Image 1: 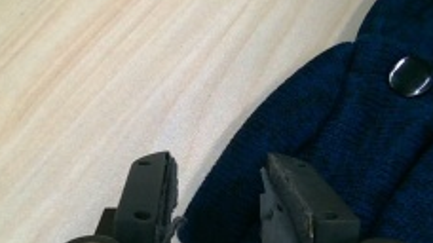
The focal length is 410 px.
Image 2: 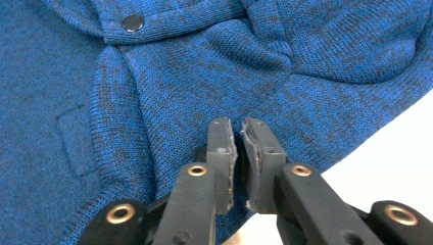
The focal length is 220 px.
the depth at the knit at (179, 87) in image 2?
~148 millimetres

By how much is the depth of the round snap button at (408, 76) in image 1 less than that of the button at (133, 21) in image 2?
25 millimetres

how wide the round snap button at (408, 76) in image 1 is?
~12 millimetres

